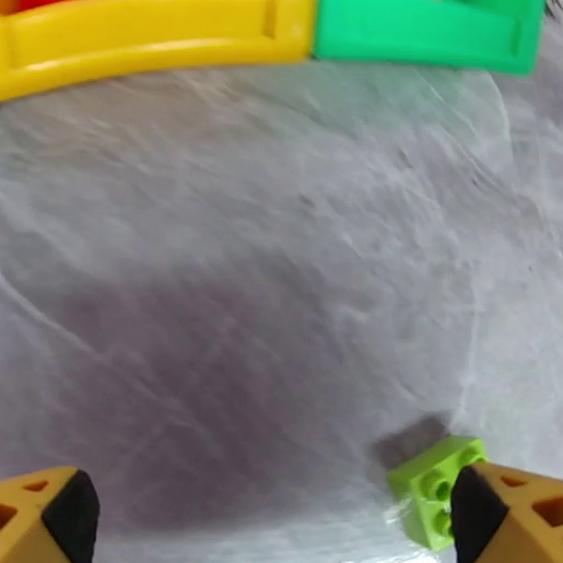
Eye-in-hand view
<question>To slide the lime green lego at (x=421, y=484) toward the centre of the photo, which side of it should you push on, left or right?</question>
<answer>Right</answer>
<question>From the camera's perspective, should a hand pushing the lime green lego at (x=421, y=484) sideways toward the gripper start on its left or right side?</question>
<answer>Right</answer>
